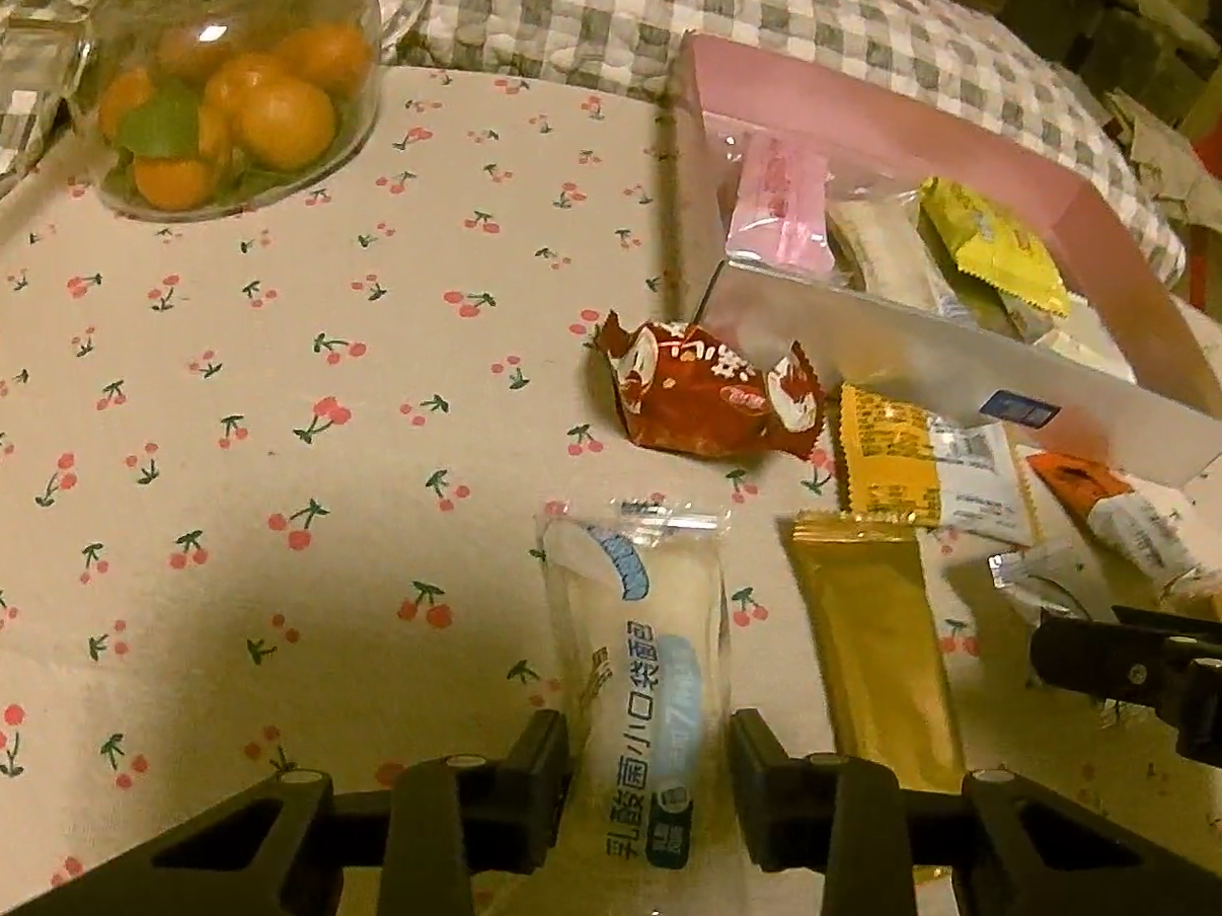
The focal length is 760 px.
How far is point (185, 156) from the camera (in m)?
0.211
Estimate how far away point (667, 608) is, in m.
0.159
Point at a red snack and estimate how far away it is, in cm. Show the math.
Pixel: (689, 393)
Edge pixels: (614, 376), (823, 413)
Apparent size = √((823 - 614)² + (413 - 376)²) = 212 px
Actual size ≈ 6.0 cm
Distance from the camera = focal length · actual size / apparent size = 760 · 6.0 / 212 = 21.5 cm
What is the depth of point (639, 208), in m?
0.285
